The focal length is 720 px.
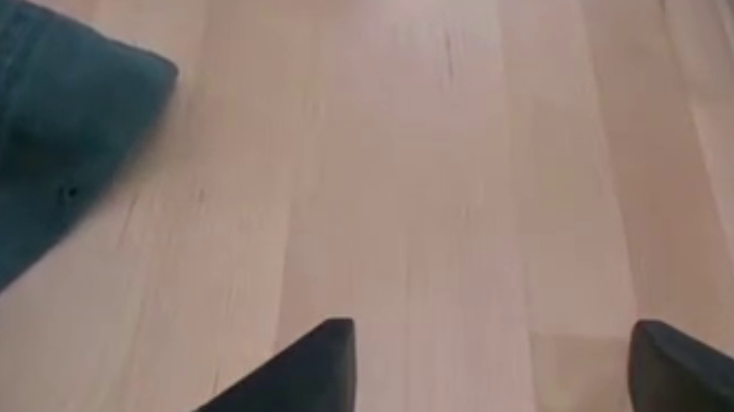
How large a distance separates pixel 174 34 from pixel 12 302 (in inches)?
5.56

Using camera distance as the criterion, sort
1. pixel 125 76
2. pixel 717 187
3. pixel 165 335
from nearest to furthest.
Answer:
pixel 165 335 → pixel 125 76 → pixel 717 187

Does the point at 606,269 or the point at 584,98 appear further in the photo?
the point at 584,98

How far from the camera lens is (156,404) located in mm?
244

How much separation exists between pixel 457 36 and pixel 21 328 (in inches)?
9.18

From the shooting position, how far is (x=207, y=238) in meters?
0.282

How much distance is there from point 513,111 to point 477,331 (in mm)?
116

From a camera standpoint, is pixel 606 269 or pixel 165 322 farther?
pixel 606 269

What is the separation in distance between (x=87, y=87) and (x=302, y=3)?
4.69 inches

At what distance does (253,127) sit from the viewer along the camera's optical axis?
31.4 cm

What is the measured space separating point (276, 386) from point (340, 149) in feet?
0.781

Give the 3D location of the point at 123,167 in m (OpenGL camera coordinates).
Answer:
(-0.096, 0.015, -0.295)

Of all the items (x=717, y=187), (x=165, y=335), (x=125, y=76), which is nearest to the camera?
(x=165, y=335)

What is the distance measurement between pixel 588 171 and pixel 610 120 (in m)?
0.036

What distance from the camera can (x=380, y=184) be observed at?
1.002 ft

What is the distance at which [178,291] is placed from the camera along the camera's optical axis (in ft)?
0.881

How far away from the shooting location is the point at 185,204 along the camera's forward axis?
11.39 inches

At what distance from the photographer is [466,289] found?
0.282 meters

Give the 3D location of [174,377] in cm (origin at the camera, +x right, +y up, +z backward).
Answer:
(-6.6, -5.9, -25.0)

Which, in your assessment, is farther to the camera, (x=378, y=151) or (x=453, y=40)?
(x=453, y=40)

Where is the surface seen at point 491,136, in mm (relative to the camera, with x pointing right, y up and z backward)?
(57, 32, -328)

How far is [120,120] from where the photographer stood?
0.953ft

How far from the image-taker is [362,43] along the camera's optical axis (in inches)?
13.81
